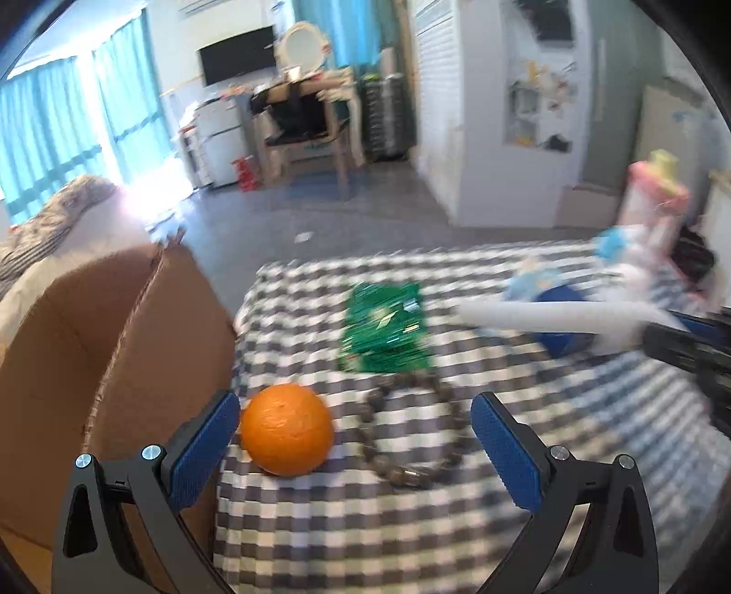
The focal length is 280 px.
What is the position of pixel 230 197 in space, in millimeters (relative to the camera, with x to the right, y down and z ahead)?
(-976, -905, 1936)

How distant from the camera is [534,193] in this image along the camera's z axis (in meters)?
1.089

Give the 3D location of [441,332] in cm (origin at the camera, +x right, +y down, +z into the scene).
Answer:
(6.7, 1.6, 20.9)

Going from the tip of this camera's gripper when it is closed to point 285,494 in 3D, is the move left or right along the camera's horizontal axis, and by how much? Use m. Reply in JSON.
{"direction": "left", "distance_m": 0.041}

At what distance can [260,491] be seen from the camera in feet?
0.450

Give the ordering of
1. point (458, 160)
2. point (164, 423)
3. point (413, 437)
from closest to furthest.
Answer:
1. point (164, 423)
2. point (413, 437)
3. point (458, 160)

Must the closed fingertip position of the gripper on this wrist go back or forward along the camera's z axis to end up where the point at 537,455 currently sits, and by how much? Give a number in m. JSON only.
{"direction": "back", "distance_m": 0.067}

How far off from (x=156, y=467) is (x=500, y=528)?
168 mm

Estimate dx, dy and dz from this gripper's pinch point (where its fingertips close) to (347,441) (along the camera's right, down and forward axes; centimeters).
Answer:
(-0.4, 4.5, 3.1)

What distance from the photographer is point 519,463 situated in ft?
0.219

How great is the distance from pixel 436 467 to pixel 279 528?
9.9 centimetres

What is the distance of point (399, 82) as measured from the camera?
5.148ft

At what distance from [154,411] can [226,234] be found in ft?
5.327

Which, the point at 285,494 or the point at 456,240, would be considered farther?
the point at 456,240

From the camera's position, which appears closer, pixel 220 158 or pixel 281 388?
pixel 281 388

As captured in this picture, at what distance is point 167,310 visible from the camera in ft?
0.467

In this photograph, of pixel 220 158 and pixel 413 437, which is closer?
pixel 413 437

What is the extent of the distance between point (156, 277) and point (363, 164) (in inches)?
88.73

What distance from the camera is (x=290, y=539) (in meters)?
0.117

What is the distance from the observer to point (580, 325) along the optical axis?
127 millimetres

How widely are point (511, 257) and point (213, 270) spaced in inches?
52.36

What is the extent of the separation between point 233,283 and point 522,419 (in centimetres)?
121.4

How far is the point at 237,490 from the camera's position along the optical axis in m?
0.133

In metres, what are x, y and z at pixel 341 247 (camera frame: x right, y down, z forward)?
(-0.062, -0.289, 1.239)

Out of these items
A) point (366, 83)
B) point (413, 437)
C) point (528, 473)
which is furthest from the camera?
point (366, 83)

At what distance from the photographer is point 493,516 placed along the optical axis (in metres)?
0.115

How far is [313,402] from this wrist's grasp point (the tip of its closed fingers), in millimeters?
35
